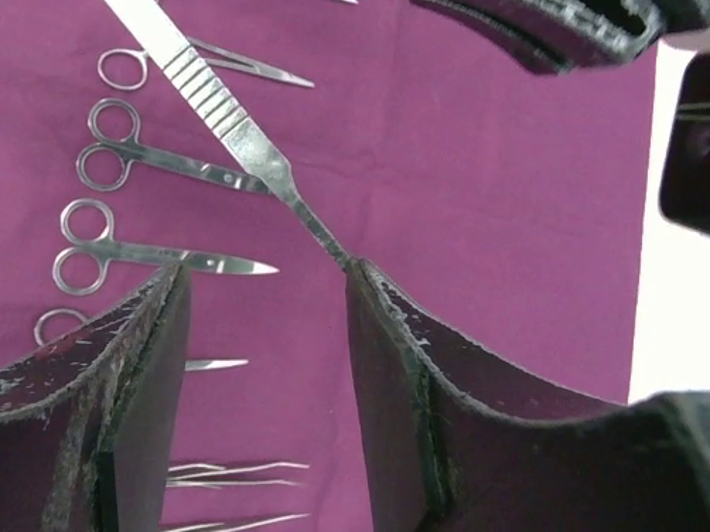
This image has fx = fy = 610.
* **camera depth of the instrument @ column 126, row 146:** 35.0cm
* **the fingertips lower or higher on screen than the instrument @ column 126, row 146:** lower
